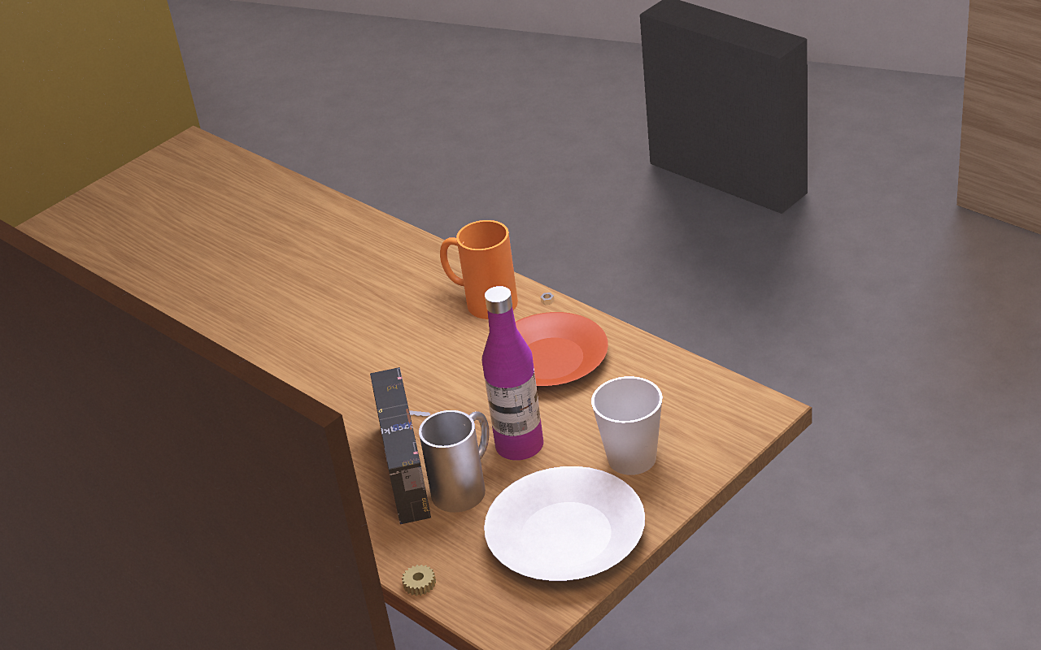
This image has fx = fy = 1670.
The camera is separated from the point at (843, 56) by 448cm.
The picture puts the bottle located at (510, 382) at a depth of 195cm.
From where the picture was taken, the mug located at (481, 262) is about 220cm away.
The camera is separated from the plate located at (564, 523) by 192cm.
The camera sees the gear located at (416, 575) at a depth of 188cm.
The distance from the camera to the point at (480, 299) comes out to 224cm.
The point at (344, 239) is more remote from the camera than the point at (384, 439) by 50cm.
